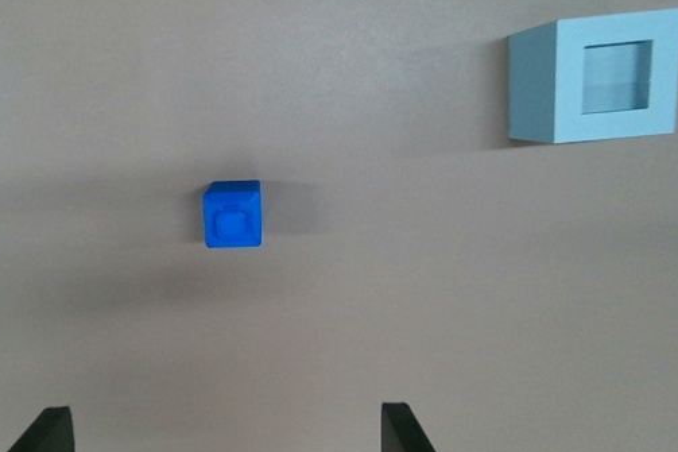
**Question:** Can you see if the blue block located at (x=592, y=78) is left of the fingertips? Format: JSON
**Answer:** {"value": false}

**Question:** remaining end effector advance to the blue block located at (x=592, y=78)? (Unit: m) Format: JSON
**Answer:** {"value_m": 0.262}

